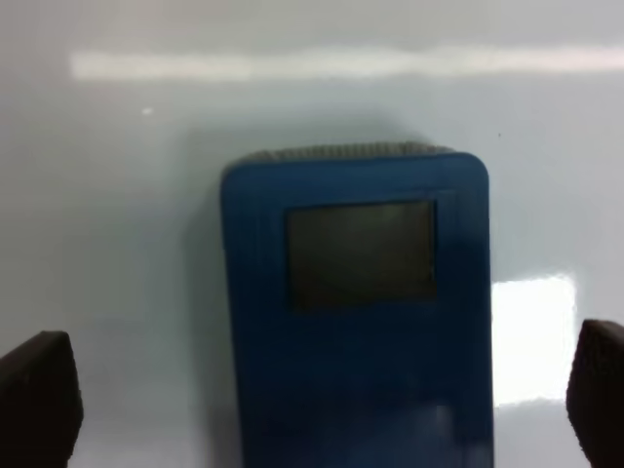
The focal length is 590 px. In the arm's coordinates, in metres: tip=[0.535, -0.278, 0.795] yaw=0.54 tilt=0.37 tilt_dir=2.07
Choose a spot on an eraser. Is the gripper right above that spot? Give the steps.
Eraser: at (356, 312)
Spot straight below the gripper: (325, 379)
Error right in the image ≈ 0.006 m
Error up in the image ≈ 0.014 m
Image right, in the arm's axes = (cos(yaw), sin(yaw)) = (cos(0.54), sin(0.54)) = (0.858, 0.514)
Image up, in the arm's axes = (-sin(yaw), cos(yaw)) = (-0.514, 0.858)
Move = error right · image right + error up · image up = 0.006 · (0.858, 0.514) + 0.014 · (-0.514, 0.858) = (-0.002, 0.015) m
Target = tip + move = (0.535, -0.278) + (-0.002, 0.015) = (0.533, -0.263) m
Distance to move = √((-0.002)² + 0.015²) = 0.015 m
Lined up (within 0.02 m)? 0.015 < 0.02, so yes
